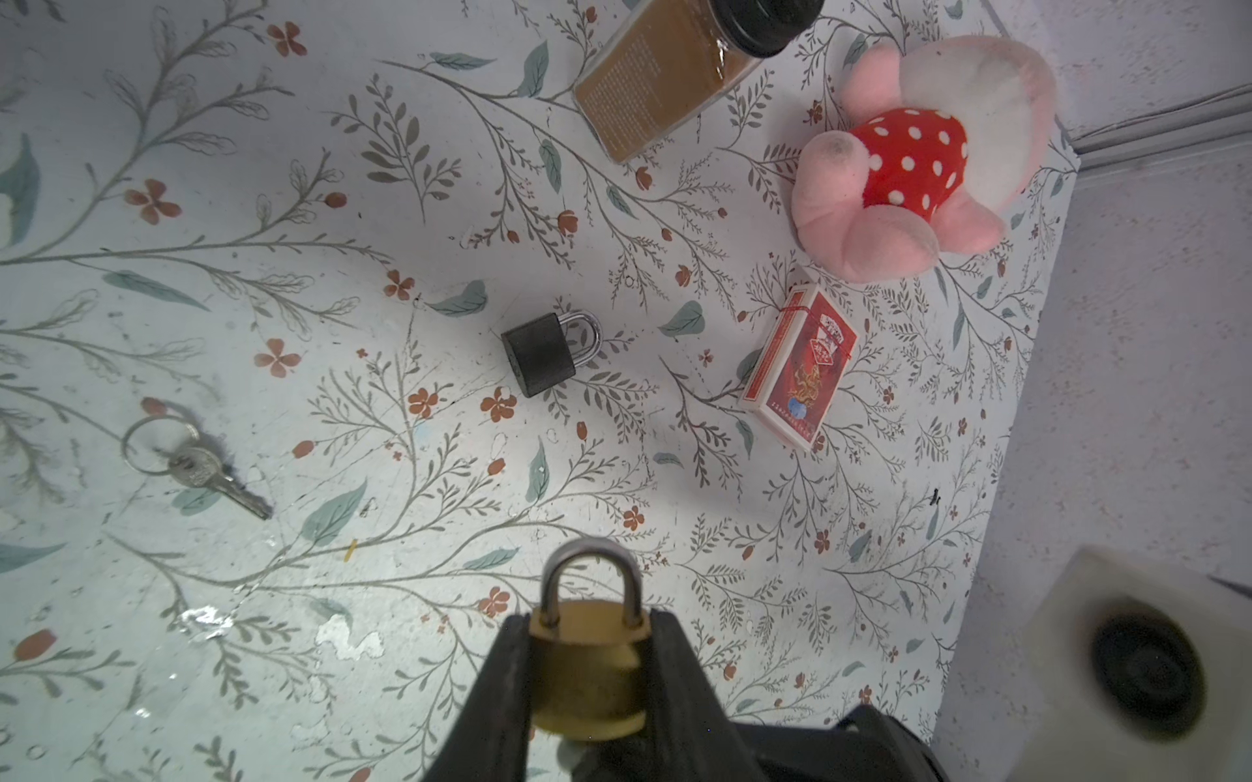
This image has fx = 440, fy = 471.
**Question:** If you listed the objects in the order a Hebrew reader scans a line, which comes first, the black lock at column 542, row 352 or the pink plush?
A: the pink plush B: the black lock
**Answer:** A: the pink plush

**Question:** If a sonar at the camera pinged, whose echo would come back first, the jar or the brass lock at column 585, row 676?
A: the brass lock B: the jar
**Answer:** A: the brass lock

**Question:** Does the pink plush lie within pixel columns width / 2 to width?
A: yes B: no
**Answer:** A: yes

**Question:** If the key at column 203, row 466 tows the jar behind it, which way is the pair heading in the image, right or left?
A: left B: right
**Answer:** A: left

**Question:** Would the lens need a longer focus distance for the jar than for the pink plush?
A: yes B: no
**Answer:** B: no

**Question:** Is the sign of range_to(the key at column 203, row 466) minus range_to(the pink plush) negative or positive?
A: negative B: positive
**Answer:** A: negative

